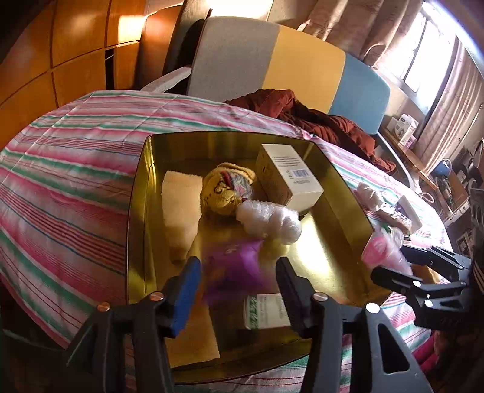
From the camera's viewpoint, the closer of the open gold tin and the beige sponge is the beige sponge.
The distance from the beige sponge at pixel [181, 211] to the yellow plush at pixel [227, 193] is 0.056 m.
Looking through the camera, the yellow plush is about 0.190 m away.
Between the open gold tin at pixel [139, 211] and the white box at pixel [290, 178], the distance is 0.177 m.
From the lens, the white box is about 0.216 m away.
